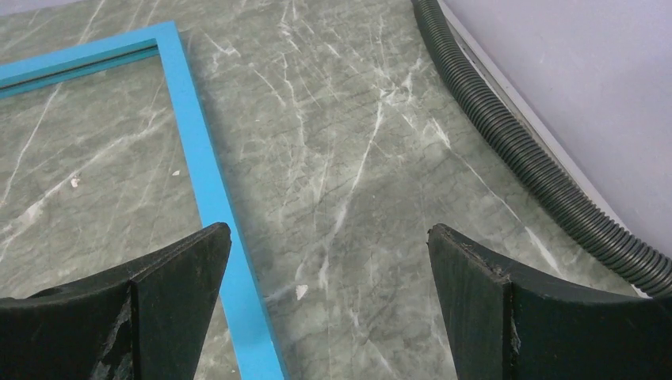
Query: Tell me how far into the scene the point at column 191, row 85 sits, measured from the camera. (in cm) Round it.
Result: 28
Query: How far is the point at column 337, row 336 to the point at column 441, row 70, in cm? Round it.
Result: 23
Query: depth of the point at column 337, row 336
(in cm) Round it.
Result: 20
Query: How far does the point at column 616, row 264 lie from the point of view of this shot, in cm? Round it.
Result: 21
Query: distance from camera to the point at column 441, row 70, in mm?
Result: 293
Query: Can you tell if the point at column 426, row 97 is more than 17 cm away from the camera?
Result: yes
